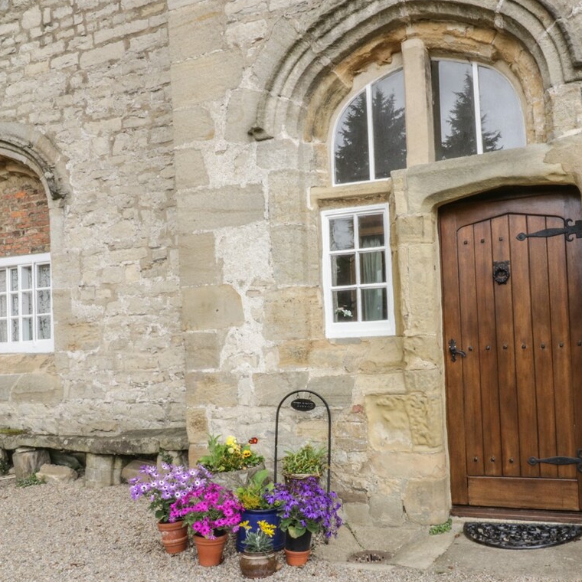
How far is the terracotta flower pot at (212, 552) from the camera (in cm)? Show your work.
Opposite edges: (193, 538), (227, 538)
Physical span ≈ 21.5 cm
Apparent span = 227 - 193 = 34 px
Focal length ≈ 620 px
Distance = focal length × physical span / apparent span = 620 × 21.5 / 34 = 392.1 cm
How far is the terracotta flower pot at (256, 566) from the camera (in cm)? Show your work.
Opposite edges: (239, 564), (278, 564)
Physical span ≈ 22.7 cm
Apparent span = 278 - 239 = 39 px
Distance = focal length × physical span / apparent span = 620 × 22.7 / 39 = 360.9 cm
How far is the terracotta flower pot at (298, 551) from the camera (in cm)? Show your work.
Opposite edges: (300, 535), (300, 567)
Physical span ≈ 19.5 cm
Apparent span = 567 - 535 = 32 px
Distance = focal length × physical span / apparent span = 620 × 19.5 / 32 = 377.8 cm
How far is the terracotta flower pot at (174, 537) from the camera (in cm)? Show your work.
Opposite edges: (172, 522), (172, 554)
Physical span ≈ 21.5 cm
Apparent span = 554 - 522 = 32 px
Distance = focal length × physical span / apparent span = 620 × 21.5 / 32 = 416.6 cm
